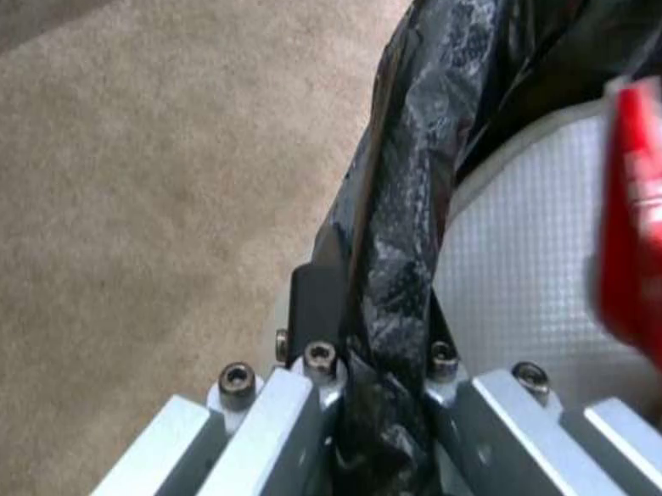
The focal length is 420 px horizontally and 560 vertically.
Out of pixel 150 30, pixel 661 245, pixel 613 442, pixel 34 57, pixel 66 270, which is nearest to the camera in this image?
pixel 613 442

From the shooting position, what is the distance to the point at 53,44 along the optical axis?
0.521 m

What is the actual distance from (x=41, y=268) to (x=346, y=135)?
0.472 metres

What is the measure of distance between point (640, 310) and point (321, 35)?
2.417 feet

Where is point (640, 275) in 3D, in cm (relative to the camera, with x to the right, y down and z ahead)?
(8.4, 0.6, 11.6)

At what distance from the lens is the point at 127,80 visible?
55.5 cm

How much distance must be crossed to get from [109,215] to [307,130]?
321 mm

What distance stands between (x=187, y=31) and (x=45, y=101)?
8.82 inches

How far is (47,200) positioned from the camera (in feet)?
1.484

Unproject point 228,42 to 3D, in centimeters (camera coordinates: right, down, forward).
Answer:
(-16.5, -24.8, 66.8)

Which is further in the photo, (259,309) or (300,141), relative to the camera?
(300,141)

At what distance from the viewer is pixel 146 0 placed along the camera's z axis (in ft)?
2.032

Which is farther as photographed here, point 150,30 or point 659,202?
point 150,30

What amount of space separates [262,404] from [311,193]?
1.857 feet

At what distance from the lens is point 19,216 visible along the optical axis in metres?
0.433

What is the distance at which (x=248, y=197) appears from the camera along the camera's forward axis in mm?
583

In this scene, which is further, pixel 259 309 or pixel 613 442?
pixel 259 309

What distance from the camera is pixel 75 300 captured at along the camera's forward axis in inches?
16.93

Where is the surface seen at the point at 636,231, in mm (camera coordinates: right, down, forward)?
(84, -3, 117)

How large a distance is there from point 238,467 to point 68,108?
55.5cm

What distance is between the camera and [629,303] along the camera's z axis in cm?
12.3

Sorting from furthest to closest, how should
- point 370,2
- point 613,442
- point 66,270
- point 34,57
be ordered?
point 370,2 > point 34,57 > point 66,270 > point 613,442

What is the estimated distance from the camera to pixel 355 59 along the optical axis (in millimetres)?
798
